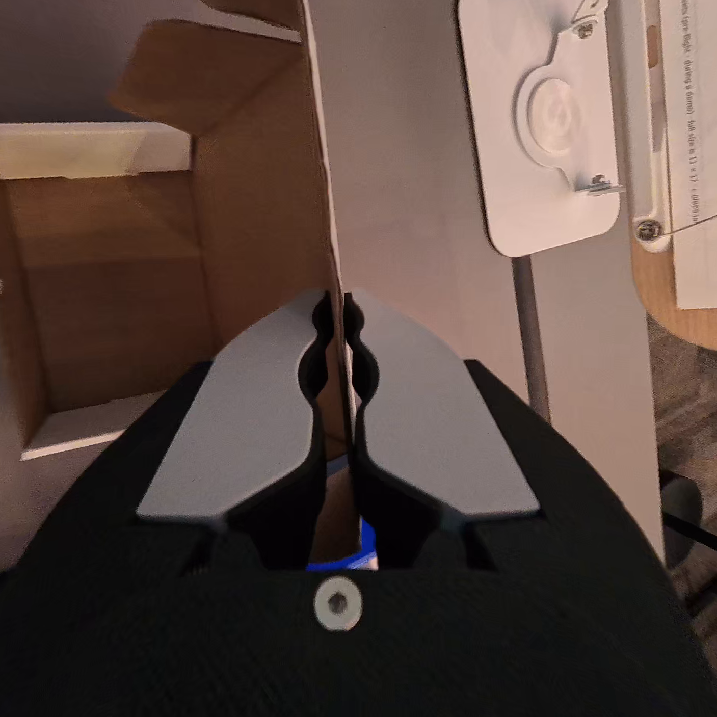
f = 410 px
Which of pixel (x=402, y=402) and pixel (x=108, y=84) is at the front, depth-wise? pixel (x=402, y=402)
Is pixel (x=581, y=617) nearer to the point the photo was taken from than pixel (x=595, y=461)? yes
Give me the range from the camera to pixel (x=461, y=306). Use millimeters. approximately 356mm
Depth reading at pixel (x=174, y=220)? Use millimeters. approximately 249mm
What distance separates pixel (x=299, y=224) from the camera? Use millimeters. approximately 140mm
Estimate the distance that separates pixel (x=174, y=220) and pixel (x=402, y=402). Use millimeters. approximately 228mm
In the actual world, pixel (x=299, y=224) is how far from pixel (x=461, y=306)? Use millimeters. approximately 242mm
